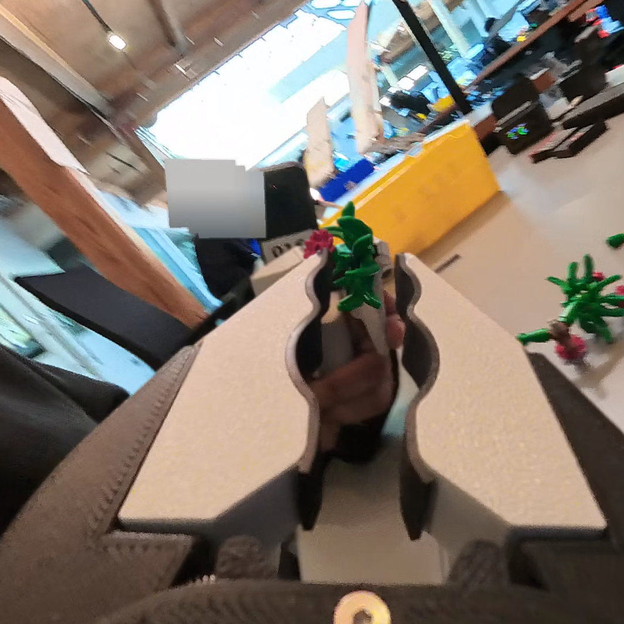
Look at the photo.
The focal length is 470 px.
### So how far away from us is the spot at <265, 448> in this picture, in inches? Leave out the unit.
3.0

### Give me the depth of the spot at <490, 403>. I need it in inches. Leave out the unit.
3.1

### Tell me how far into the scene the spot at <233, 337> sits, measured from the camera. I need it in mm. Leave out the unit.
100

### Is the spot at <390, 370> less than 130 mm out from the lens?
no

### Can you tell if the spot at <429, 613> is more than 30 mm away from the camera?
yes

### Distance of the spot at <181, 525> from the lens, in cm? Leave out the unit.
6.7

